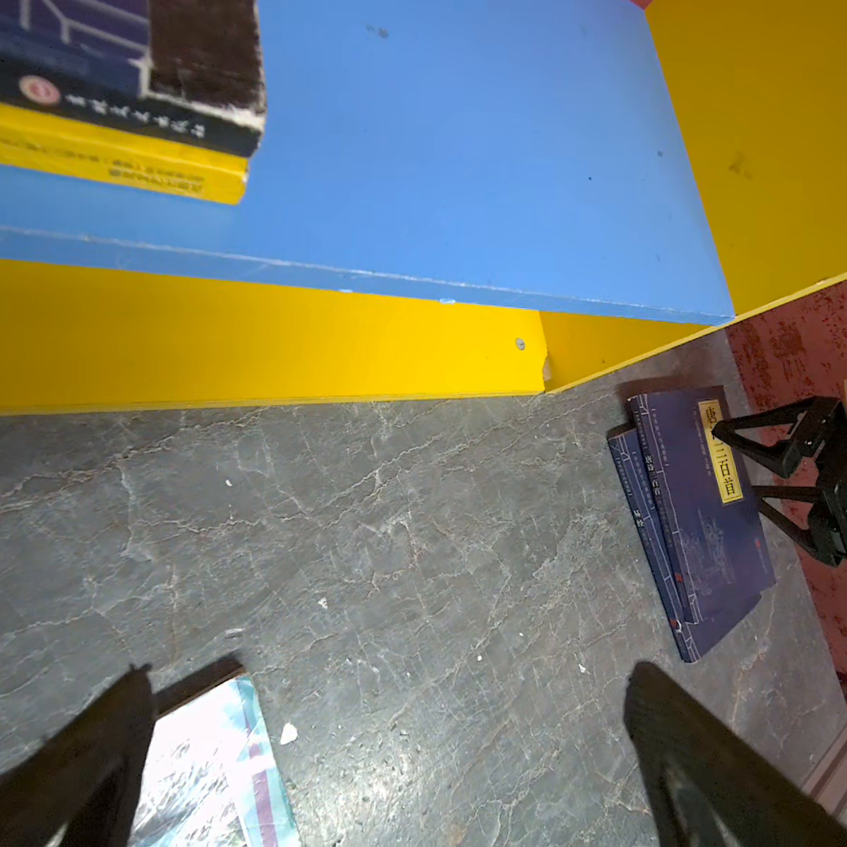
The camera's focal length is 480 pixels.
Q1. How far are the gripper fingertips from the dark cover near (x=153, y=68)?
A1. 0.125m.

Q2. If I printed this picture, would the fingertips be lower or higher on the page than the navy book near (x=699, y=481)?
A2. Lower.

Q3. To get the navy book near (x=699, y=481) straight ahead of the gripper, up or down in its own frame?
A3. Down.

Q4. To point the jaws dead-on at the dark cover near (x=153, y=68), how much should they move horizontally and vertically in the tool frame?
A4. Left by 0.045m, up by 0.104m.

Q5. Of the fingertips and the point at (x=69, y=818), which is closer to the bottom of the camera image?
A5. The point at (x=69, y=818).

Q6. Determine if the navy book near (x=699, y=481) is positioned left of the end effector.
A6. No.

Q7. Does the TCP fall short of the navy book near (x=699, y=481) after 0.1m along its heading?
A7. Yes.

